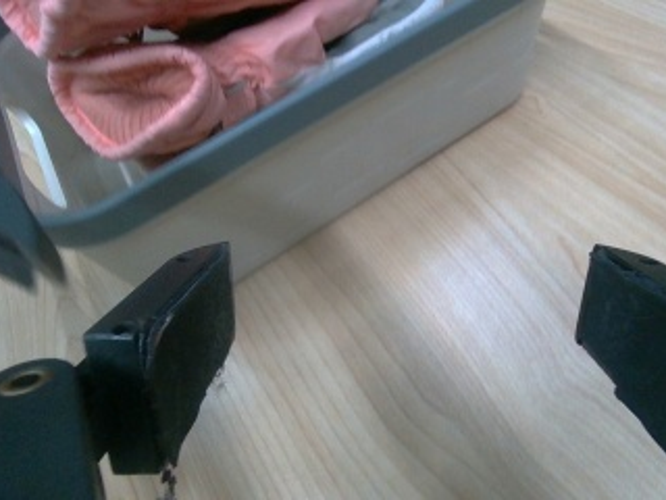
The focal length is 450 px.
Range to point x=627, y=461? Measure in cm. 15.8 centimeters
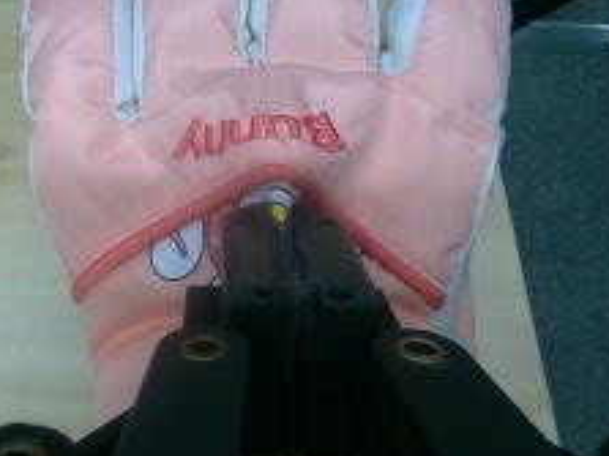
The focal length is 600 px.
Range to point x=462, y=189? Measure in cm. 14.2 centimeters
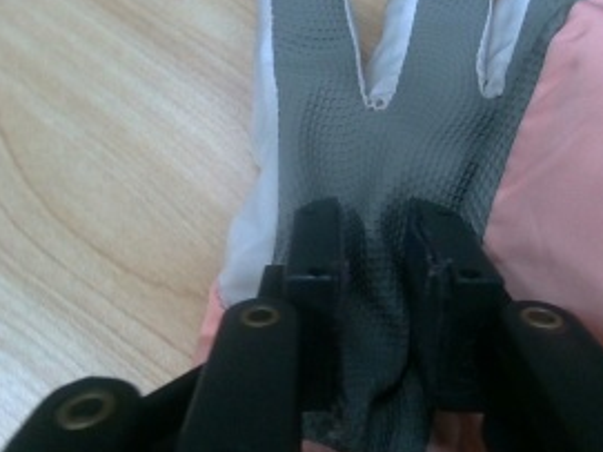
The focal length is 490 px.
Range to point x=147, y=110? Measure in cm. 13.7 centimeters
